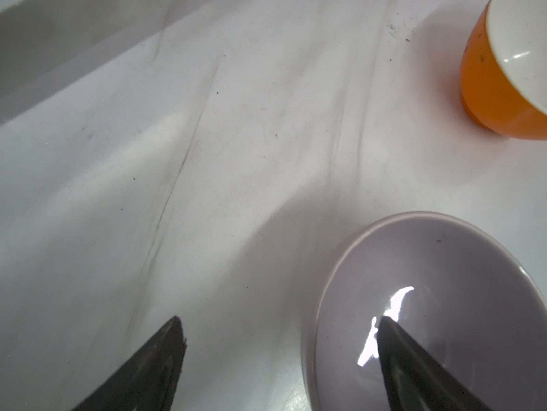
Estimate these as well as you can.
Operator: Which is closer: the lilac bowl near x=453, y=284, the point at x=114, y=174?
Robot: The lilac bowl near x=453, y=284.
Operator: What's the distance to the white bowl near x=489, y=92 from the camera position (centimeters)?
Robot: ~15.6 cm.
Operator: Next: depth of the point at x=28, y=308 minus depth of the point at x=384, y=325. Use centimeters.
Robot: ~5.5 cm.
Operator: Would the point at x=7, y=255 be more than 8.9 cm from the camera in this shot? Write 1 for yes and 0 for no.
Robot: 1
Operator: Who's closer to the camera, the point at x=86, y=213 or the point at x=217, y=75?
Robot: The point at x=86, y=213.
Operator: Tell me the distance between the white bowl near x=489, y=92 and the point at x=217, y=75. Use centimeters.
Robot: ~20.2 cm.
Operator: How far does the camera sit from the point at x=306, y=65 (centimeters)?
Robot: ~19.3 cm.
